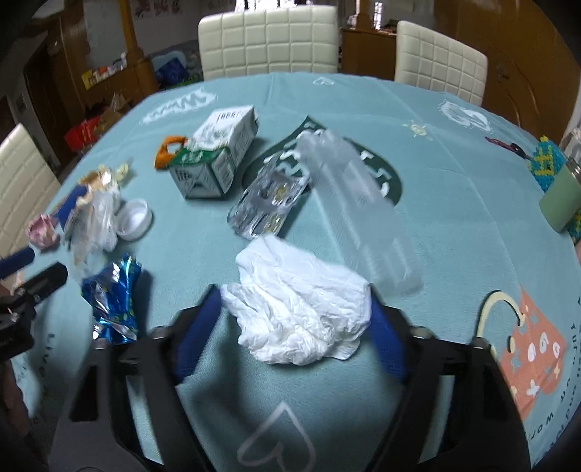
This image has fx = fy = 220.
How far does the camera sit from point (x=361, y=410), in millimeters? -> 89 mm, roughly.
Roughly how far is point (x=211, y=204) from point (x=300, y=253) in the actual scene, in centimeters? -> 10.0 cm or so.
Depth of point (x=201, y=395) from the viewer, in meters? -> The camera is 0.096 m from point (x=201, y=395).
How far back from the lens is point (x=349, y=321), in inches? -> 3.8 in.
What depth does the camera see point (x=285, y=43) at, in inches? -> About 17.7 in.
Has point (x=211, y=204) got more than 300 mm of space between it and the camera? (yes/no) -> No
